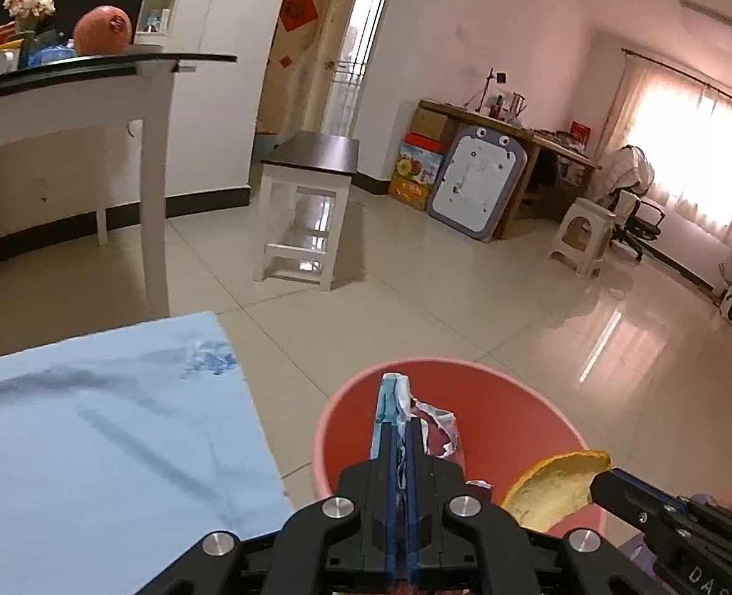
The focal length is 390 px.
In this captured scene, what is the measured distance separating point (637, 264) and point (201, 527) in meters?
4.057

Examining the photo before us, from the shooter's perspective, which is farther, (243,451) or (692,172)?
(692,172)

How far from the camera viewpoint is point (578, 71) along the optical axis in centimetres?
366.8

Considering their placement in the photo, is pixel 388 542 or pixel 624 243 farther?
pixel 624 243

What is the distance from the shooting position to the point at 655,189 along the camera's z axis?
364.0 centimetres

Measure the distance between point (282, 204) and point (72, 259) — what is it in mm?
1124

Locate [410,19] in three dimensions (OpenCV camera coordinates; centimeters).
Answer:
(24.9, -192.1, 212.2)

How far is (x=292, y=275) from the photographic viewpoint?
1438 millimetres

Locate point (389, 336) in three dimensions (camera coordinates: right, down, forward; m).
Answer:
(0.076, 0.128, 1.246)

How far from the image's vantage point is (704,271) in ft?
10.835

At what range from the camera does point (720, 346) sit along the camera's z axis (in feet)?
6.601

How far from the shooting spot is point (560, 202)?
3.513 meters

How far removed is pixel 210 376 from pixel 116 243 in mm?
1497

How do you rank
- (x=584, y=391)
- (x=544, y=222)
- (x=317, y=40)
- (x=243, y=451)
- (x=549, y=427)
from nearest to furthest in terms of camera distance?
1. (x=243, y=451)
2. (x=549, y=427)
3. (x=584, y=391)
4. (x=317, y=40)
5. (x=544, y=222)

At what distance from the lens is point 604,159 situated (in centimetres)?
357.0

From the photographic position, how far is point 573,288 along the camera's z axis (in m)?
2.007

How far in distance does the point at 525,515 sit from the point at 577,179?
14.339 ft

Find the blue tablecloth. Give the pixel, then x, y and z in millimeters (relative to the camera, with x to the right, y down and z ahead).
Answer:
[85, 452], at (-203, 102, 202)
